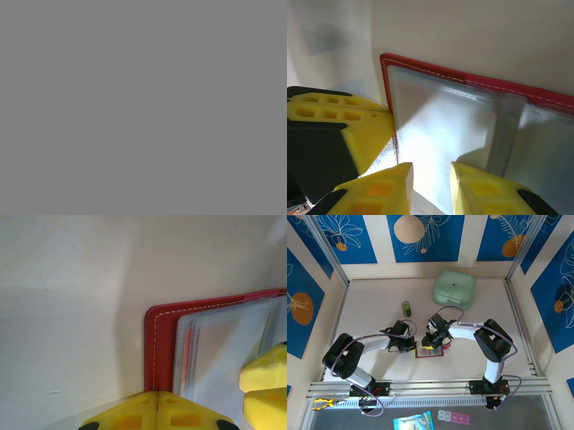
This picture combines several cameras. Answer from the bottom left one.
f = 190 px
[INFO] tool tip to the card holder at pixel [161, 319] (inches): 1.7
